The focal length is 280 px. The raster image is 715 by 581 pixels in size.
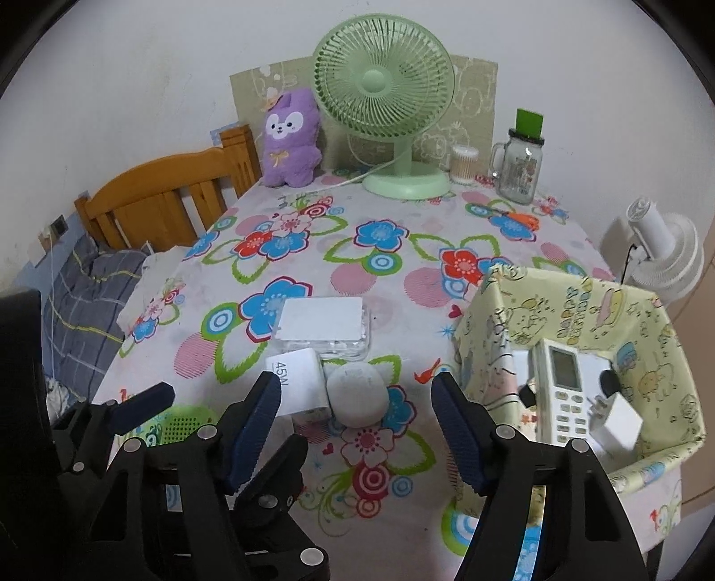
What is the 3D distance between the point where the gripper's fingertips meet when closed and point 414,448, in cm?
10.2

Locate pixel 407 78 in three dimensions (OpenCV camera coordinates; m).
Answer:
(0.070, -0.308, 0.273)

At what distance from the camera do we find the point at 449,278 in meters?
0.311

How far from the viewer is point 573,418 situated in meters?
0.146

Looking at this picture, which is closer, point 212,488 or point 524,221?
point 212,488

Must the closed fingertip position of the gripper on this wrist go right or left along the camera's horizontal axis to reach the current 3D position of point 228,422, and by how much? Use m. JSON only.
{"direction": "left", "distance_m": 0.043}

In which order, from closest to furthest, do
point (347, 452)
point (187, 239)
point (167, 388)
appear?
1. point (167, 388)
2. point (347, 452)
3. point (187, 239)

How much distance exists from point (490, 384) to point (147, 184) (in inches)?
38.31

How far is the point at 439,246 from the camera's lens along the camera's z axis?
0.357 meters

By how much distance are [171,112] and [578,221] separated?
1.168m

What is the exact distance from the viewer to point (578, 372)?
0.566 ft

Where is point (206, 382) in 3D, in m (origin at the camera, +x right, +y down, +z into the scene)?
(-0.148, 0.075, 0.237)

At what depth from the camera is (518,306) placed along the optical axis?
0.184 meters

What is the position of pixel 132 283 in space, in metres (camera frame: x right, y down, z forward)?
(-0.710, -0.073, 0.664)

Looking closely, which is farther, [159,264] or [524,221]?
[159,264]

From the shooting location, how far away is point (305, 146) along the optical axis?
0.490 metres

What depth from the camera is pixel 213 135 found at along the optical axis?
1.794 feet

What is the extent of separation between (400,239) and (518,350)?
0.215 meters

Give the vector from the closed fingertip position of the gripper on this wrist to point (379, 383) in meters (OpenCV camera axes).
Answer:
(0.017, 0.023, 0.079)

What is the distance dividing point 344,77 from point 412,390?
412 mm

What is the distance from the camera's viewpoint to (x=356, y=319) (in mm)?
242

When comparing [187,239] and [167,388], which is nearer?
[167,388]

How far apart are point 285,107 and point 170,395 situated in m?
0.572

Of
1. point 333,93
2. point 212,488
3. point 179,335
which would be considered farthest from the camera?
point 333,93

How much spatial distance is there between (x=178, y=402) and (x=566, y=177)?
86.9 centimetres

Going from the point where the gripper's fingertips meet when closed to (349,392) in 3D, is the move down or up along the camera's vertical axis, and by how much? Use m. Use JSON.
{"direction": "down", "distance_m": 0.030}

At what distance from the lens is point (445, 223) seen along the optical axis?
0.397m
